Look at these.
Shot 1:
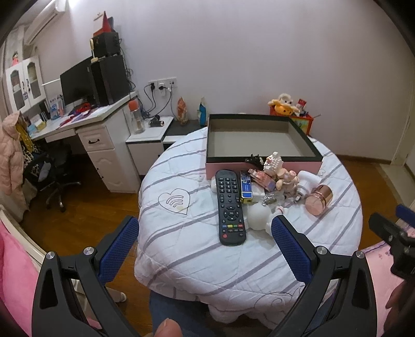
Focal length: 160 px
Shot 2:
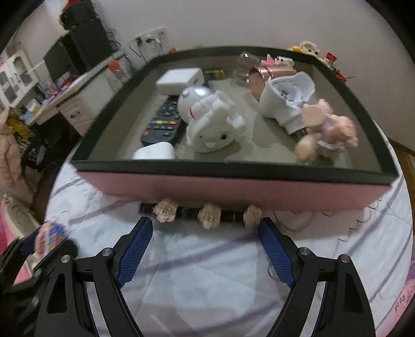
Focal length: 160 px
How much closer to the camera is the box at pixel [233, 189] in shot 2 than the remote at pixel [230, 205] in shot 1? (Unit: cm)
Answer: 18.3 cm
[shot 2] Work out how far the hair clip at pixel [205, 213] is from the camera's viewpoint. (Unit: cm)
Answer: approx. 10.8 cm
